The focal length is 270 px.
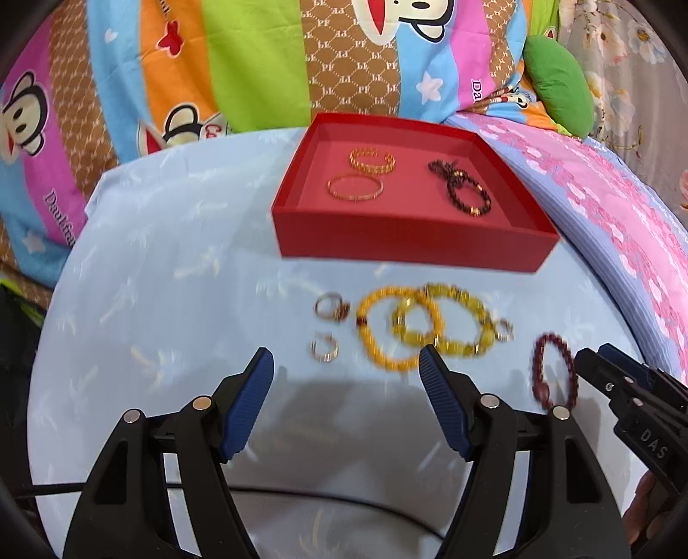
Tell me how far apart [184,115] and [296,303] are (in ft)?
1.221

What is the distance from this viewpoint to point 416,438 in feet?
0.430

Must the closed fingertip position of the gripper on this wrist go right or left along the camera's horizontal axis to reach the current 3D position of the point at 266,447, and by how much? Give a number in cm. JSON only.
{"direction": "left", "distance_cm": 4.5}

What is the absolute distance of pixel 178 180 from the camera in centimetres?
30.6

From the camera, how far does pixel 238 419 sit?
0.071m

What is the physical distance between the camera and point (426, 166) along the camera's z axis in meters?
0.324

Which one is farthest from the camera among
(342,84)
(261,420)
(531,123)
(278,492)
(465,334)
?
(531,123)

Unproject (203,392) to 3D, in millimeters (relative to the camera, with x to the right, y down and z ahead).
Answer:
(-91, 74, 143)

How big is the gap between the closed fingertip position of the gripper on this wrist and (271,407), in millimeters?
62

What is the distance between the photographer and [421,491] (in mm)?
110

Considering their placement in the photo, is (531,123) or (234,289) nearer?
(234,289)

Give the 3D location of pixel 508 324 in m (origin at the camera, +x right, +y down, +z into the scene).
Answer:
(0.129, 0.036, 0.178)

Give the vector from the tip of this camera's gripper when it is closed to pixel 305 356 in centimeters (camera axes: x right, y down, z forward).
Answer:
(-2.5, 1.5, 3.3)

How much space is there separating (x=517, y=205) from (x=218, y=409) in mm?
313

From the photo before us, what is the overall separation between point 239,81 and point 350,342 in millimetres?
383

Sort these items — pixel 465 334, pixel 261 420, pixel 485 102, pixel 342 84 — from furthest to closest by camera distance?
pixel 485 102 → pixel 342 84 → pixel 465 334 → pixel 261 420

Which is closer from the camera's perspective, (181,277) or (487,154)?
(181,277)

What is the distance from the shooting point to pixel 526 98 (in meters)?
0.456

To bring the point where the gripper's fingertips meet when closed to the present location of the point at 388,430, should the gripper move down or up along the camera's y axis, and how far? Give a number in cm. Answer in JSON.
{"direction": "down", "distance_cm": 5.4}

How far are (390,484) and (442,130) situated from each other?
0.416 meters

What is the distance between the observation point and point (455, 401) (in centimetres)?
7.5

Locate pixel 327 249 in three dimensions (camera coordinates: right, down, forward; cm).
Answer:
(-1.3, -2.3, 20.4)

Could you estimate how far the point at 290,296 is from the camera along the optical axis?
0.192m

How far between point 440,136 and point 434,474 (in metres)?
0.404

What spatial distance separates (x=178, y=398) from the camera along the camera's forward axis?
5.44 inches

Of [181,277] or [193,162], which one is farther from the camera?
[193,162]

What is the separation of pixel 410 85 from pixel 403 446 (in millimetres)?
461
